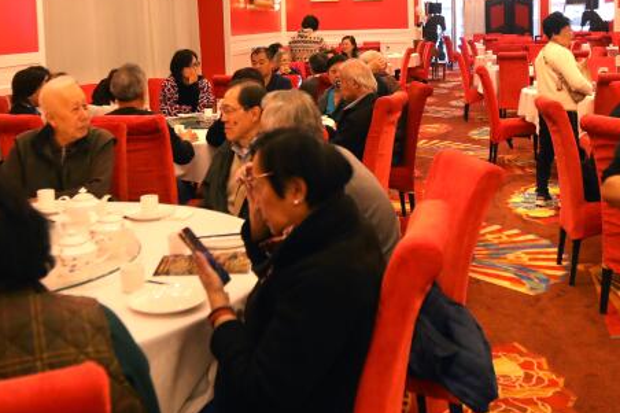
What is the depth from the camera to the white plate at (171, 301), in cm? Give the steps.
Opposite edges: (127, 300), (205, 298)
True span across the view ≈ 18.7 cm
Span in pixels = √((205 - 127)² + (300 - 298)²) = 78 px
Focal length ≈ 800 px
Depth = focal length × true span / span in pixels = 800 × 18.7 / 78 = 191.8 cm
